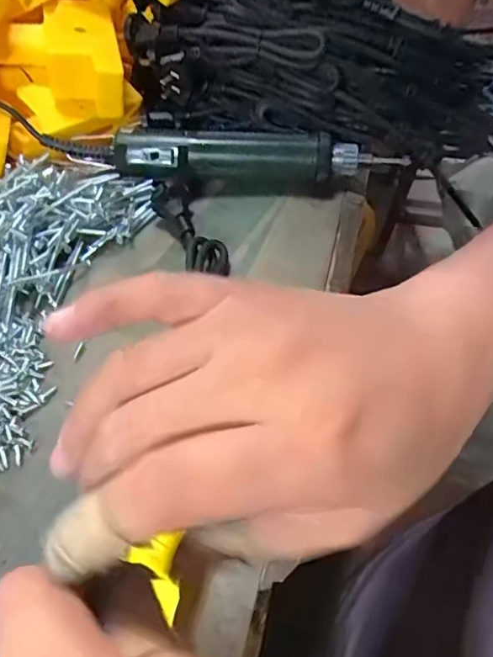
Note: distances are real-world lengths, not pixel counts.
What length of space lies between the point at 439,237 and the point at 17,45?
1.595 m

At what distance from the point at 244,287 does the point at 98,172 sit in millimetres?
394

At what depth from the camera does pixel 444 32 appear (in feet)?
2.023

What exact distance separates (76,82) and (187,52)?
0.389 ft

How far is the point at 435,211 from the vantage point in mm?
1820

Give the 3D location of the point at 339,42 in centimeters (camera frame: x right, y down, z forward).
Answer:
(9.4, -29.1, 55.0)

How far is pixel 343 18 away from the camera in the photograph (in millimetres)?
608

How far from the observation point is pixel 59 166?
520 mm

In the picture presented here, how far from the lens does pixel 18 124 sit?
499 mm

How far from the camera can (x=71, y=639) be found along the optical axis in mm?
125

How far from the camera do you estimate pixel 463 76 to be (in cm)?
64.3

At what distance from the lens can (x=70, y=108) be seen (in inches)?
21.51

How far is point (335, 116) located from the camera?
21.03 inches

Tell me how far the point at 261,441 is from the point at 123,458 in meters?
0.036

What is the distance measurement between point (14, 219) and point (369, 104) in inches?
13.90

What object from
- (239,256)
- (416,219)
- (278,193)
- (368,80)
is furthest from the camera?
(416,219)

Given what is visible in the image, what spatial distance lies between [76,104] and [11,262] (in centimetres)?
21.9

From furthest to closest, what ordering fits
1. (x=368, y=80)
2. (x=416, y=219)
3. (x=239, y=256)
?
(x=416, y=219) > (x=368, y=80) > (x=239, y=256)

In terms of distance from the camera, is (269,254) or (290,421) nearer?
(290,421)

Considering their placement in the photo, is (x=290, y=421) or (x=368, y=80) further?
(x=368, y=80)

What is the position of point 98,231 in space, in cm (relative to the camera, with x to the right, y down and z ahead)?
(-12.2, -8.0, 44.4)

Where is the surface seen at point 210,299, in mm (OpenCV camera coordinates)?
(-11, -9, 167)

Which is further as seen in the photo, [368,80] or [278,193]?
[368,80]
